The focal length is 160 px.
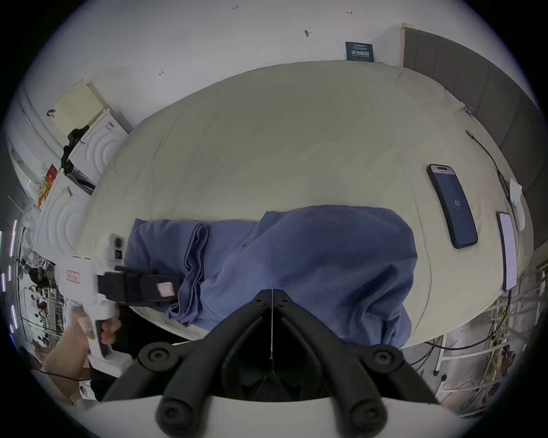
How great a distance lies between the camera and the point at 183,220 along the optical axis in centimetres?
25.5

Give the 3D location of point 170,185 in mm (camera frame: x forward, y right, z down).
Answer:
(309, -231, -75)

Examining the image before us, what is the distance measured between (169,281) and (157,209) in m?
0.18

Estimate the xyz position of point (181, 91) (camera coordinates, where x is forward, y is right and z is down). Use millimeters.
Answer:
(796, -664, -921)

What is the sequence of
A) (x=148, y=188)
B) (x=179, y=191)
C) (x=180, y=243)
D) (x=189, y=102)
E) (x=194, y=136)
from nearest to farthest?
(x=180, y=243), (x=179, y=191), (x=148, y=188), (x=194, y=136), (x=189, y=102)

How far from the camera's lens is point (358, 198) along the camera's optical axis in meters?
0.20

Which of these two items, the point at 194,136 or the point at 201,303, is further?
the point at 194,136

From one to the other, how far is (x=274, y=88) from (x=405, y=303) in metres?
0.61

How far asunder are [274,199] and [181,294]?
18.4 cm

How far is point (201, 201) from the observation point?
0.862 feet

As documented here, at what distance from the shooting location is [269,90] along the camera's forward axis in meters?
0.41

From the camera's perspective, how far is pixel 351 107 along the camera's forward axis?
0.28m

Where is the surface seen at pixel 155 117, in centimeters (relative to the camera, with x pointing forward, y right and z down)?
(76.2, -80.9, -69.6)

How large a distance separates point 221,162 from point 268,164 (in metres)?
0.10

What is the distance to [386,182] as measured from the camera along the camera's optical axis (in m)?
0.20

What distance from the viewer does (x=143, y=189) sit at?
343 millimetres

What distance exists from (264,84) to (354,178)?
0.52m

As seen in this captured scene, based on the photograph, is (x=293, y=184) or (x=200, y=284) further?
(x=293, y=184)

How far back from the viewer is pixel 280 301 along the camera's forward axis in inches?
3.30

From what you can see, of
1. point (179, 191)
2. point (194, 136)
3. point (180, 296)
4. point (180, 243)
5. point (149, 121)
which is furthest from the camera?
point (149, 121)

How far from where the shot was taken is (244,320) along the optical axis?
65 mm

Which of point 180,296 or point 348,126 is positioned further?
point 348,126

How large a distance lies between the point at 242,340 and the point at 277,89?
1.883ft
